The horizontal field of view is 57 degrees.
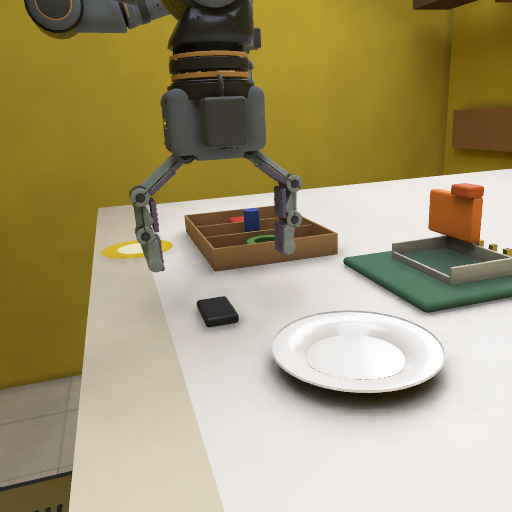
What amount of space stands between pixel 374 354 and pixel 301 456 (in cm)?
11.5

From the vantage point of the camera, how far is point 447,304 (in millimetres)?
419

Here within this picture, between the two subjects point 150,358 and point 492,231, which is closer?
point 150,358

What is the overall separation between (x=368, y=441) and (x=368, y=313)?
144mm

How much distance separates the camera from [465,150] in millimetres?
1971

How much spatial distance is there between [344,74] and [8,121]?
49.96 inches

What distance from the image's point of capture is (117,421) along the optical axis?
0.953ft

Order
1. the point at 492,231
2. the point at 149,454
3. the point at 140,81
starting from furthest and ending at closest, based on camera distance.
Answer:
the point at 140,81 → the point at 492,231 → the point at 149,454

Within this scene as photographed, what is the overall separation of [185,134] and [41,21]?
0.60 m

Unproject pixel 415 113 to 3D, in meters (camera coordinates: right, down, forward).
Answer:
(0.691, -0.617, 2.058)

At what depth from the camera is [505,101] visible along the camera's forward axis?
5.716 feet

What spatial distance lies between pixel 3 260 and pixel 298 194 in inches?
48.31

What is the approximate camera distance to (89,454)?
263 millimetres

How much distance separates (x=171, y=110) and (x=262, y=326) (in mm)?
191

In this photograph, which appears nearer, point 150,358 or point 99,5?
point 150,358

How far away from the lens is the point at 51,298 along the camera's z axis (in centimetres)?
181.4

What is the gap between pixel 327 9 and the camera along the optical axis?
1833mm

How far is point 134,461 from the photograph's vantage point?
256mm

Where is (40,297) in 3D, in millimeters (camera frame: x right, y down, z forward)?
(-817, 157, 1801)

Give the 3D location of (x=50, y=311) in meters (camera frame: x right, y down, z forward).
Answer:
(-0.790, 0.213, 1.825)

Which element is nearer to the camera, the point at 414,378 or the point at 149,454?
the point at 149,454

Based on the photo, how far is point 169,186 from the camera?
6.015ft

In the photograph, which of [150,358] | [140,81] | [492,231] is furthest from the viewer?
[140,81]
